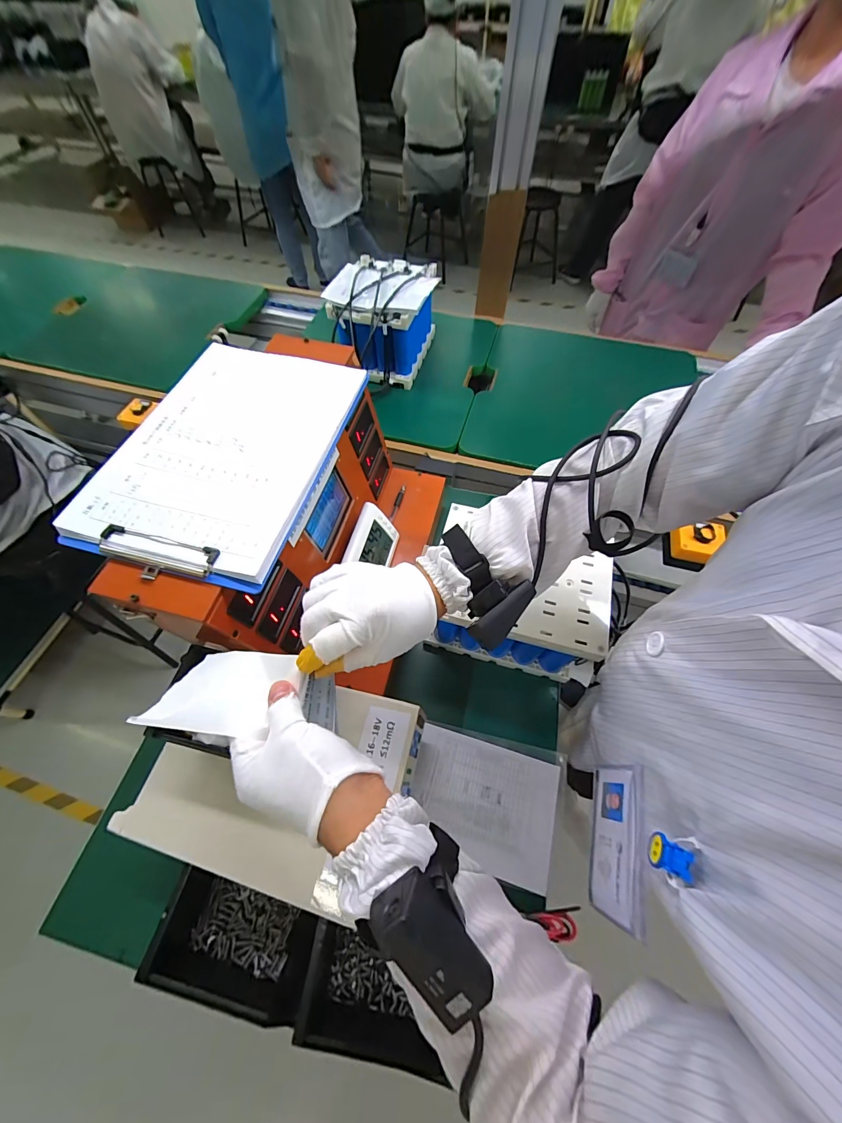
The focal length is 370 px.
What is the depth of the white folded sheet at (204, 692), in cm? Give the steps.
Edge pixels: (127, 721), (295, 659)
True size ≈ 14.8 cm
Size in pixels = sqrt((295 - 127)^2 + (721 - 659)^2) = 179 px
Depth = focal length * true size / size in pixels = 370 * 14.8 / 179 = 30.6 cm
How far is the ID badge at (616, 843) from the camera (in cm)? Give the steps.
Edge pixels: (620, 768), (620, 928)
True size ≈ 12.0 cm
Size in pixels = 928 - 768 = 160 px
Depth = focal length * true size / size in pixels = 370 * 12.0 / 160 = 27.8 cm
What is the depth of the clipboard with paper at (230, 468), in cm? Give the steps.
Edge pixels: (60, 541), (364, 371)
True size ≈ 37.8 cm
Size in pixels = sqrt((364 - 60)^2 + (541 - 371)^2) = 348 px
Depth = focal length * true size / size in pixels = 370 * 37.8 / 348 = 40.2 cm
